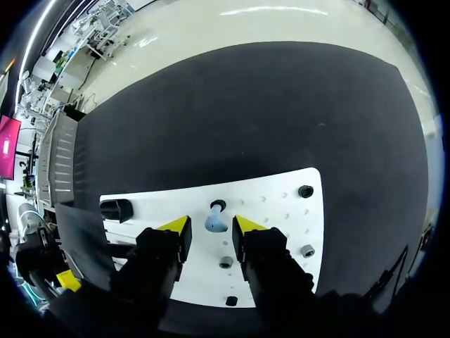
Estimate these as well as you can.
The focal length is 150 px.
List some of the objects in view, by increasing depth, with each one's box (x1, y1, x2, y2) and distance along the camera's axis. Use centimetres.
1. gray metal nut: [300, 244, 315, 258], 10.1 cm
2. light blue plastic part: [205, 205, 228, 233], 10.3 cm
3. gray metal nut: [219, 256, 233, 269], 11.6 cm
4. white perforated board: [101, 168, 323, 308], 12.0 cm

